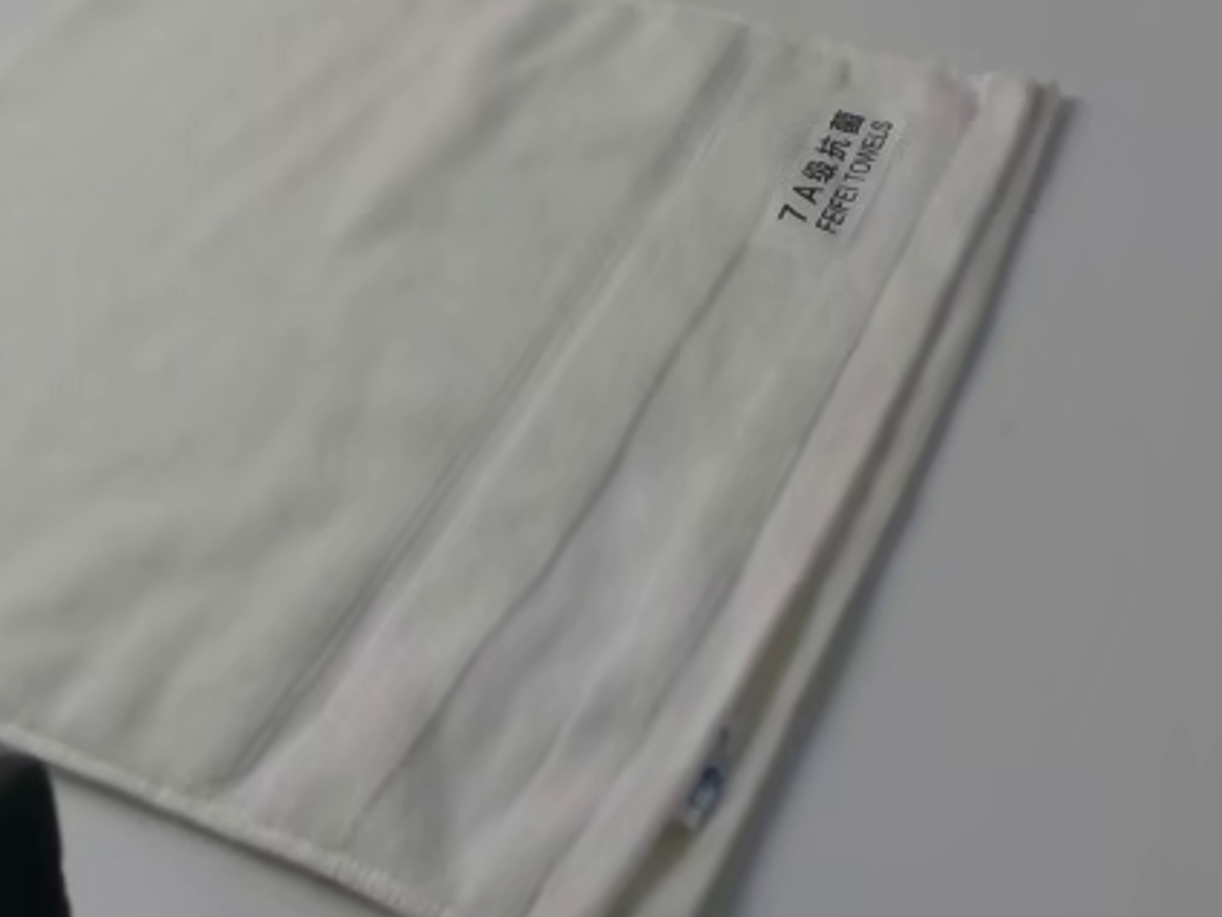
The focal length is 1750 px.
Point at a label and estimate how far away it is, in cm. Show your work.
Location: (817, 206)
Edge pixels: (796, 158), (872, 200)
Apparent size = √((872 − 796)² + (200 − 158)²) = 87 px
True size ≈ 2.7 cm
Distance from the camera = focal length × true size / apparent size = 1750 × 2.7 / 87 = 54.3 cm
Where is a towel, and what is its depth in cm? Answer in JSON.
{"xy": [355, 410], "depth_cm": 48.0}
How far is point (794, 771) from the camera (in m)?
0.404
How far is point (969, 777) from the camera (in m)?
0.400
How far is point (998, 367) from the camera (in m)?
0.475
